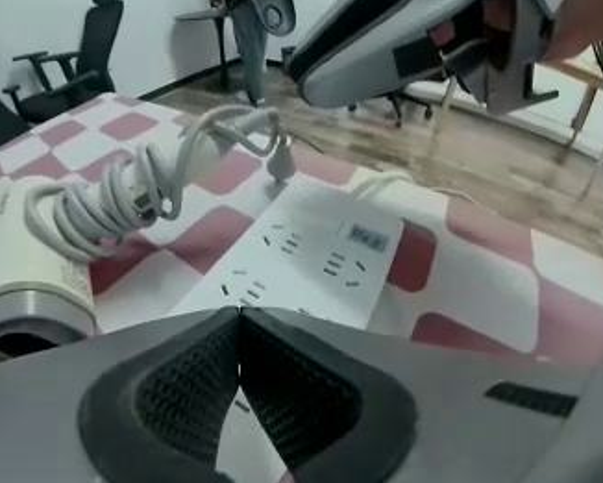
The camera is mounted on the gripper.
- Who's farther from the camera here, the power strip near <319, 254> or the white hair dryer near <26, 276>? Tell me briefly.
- The power strip is more distant.
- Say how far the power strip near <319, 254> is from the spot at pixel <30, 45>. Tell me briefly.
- It's about 2365 mm.
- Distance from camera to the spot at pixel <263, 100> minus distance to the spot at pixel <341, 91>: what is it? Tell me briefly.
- Approximately 2125 mm.
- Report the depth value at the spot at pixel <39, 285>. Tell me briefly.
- It's 104 mm away.
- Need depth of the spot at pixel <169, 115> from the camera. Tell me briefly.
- Approximately 341 mm.
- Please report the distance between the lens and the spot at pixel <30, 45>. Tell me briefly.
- Depth: 988 mm.
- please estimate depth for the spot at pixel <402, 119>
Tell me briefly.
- Approximately 2124 mm.
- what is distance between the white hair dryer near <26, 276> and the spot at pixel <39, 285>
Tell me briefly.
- The distance is about 8 mm.
